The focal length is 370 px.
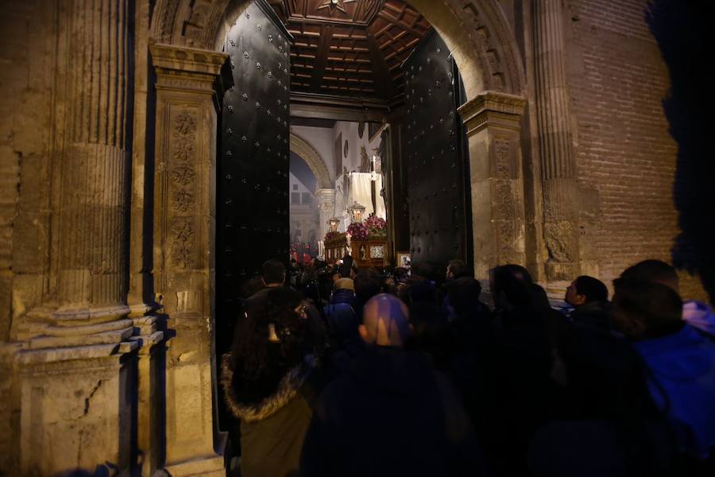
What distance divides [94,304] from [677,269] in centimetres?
771

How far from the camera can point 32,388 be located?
2.43 metres

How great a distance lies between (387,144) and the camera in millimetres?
11961

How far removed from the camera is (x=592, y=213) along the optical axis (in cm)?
521

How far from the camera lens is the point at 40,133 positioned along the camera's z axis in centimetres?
294

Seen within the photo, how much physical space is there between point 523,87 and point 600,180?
179cm

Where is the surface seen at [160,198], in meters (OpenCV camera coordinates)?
(-1.77, -0.36, 3.34)

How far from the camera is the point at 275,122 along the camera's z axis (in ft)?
17.6

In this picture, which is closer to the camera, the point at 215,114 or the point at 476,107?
the point at 215,114

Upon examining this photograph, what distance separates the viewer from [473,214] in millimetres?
5195

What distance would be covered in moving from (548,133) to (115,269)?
521 cm

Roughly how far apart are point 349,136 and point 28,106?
17187 mm

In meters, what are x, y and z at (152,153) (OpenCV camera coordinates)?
(-1.86, -0.77, 3.36)

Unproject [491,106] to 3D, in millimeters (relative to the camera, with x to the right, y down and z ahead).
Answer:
(1780, -1759, 4926)

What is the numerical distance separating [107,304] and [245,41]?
3.82 metres

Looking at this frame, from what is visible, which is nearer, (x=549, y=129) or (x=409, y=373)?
(x=409, y=373)

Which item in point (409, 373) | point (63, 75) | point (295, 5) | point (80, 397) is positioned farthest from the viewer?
point (295, 5)

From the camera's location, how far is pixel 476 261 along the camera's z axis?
202 inches

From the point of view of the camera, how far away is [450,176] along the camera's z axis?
19.7ft

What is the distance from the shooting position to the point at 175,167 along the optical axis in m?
3.42

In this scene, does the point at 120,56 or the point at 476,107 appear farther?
the point at 476,107

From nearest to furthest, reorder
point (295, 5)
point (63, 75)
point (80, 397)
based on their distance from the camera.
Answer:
point (80, 397)
point (63, 75)
point (295, 5)

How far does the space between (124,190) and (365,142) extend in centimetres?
1432
